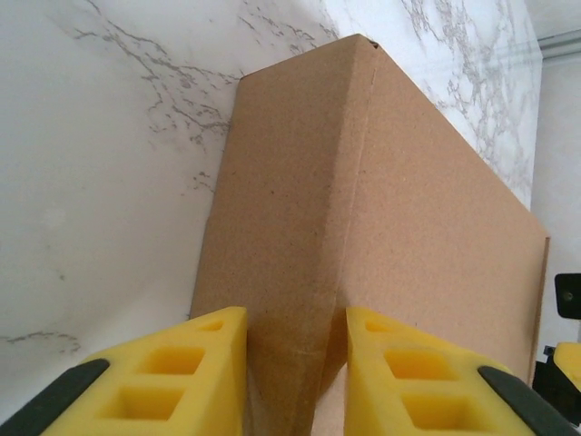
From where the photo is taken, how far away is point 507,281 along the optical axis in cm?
20.1

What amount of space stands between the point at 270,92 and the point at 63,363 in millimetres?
93

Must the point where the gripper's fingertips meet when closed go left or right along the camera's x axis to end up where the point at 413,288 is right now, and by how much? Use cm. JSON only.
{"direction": "right", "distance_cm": 4.0}

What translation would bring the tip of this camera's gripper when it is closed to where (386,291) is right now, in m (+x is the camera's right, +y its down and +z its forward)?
(0.028, -0.008, 0.009)

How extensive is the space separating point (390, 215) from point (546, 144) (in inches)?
27.31

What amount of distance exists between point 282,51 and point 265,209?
75 mm

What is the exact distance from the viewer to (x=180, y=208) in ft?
0.36

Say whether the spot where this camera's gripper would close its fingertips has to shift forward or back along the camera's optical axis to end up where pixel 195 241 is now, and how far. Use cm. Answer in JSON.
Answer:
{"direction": "forward", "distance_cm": 2.0}

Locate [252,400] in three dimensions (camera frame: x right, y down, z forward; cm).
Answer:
(-0.9, 4.7, 9.0)

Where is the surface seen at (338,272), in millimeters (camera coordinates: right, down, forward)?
(12, 14, 86)

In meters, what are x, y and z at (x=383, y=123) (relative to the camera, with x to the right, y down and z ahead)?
(0.026, -0.025, 0.098)

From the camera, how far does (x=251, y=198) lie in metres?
0.10

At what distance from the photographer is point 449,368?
2.54 inches

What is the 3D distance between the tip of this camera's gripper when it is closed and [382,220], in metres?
0.04

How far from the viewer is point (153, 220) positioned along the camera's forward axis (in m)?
0.10

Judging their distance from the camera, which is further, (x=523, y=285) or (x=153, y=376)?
(x=523, y=285)

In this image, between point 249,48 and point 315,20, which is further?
point 315,20

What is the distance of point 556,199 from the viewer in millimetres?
617

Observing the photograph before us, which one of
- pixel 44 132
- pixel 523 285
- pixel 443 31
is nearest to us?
pixel 44 132

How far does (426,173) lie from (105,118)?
3.84 inches

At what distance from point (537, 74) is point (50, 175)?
71.5 centimetres

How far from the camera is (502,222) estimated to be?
0.19 meters

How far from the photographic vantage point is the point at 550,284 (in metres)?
0.62

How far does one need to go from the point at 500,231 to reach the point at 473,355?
0.14 meters

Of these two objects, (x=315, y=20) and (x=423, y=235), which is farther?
(x=315, y=20)

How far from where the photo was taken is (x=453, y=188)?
135mm

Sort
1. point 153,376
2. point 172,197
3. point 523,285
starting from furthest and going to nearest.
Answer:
1. point 523,285
2. point 172,197
3. point 153,376
